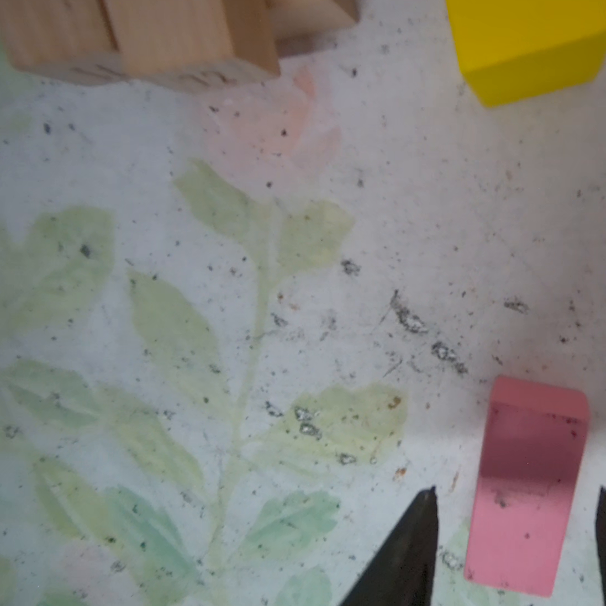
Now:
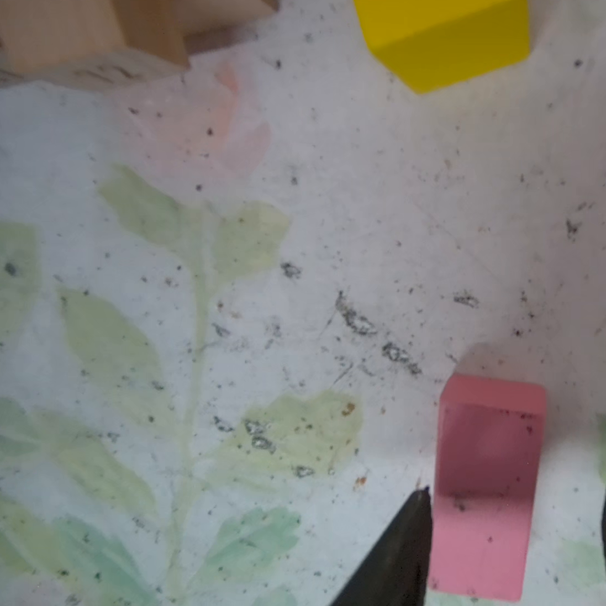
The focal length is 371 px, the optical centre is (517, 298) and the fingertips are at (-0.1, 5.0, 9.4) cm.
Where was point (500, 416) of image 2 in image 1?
[545, 419]
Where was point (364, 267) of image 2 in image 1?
[421, 269]
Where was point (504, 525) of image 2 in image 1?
[541, 523]
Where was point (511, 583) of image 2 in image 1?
[543, 578]
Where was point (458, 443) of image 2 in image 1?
[501, 442]
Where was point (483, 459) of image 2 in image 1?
[525, 459]
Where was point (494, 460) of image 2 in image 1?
[536, 460]
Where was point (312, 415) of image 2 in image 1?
[359, 406]
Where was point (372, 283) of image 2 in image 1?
[427, 284]
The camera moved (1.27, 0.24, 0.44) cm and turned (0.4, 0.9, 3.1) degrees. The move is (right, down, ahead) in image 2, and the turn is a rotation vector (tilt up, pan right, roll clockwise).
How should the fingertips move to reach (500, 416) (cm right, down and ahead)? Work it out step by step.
Match in image 1: (545, 419)
Lens distortion: small
With the camera's turn undone = (545, 419) rotated by (-0.4, -0.9, -3.1) degrees = (546, 420)
Shift in x = 546 - 500 = 46 px
Pixels from centre = 546 - 517 = 29 px
Depth = (focal length · move right - pixels from centre · move ahead) / shift = (371 · 1.27 - 29 · 0.44) / 46 = (471.17 - 12.76) / 46 = 458.41 / 46 = 10.0 cm
Right of the camera ≈ -0.4 cm
Down from the camera ≈ 3.0 cm
From the fingertips = (right, down, depth) - fingertips = (-0.4, 3.0, 10.0) - (-0.1, 5.0, 9.4) = (-0.3, -2.0, 0.6) cm
Is that point where the fingertips would close? maybe
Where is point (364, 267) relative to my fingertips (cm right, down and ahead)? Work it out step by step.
Match in image 1: (421, 269)
Lens distortion: small
With the camera's turn undone = (421, 269) rotated by (-0.4, -0.9, -3.1) degrees = (413, 277)
Shift in x = 413 - 364 = 49 px
Pixels from centre = 413 - 517 = -104 px
Depth = (focal length · move right - pixels from centre · move ahead) / shift = (371 · 1.27 - (-104) · 0.44) / 49 = (471.17 - (-45.76)) / 49 = 516.93 / 49 = 10.5 cm
Right of the camera = (x - centre x) · depth / focal length = (364 - 517) · 10.5 / 371 = -4.3 cm
Down from the camera = (y - centre y) · depth / focal length = (267 - 298) · 10.5 / 371 = -0.9 cm
From the fingertips = (right, down, depth) - fingertips = (-4.3, -0.9, 10.5) - (-0.1, 5.0, 9.4) = (-4.2, -5.9, 1.1) cm
Is that point where the fingertips would close? no
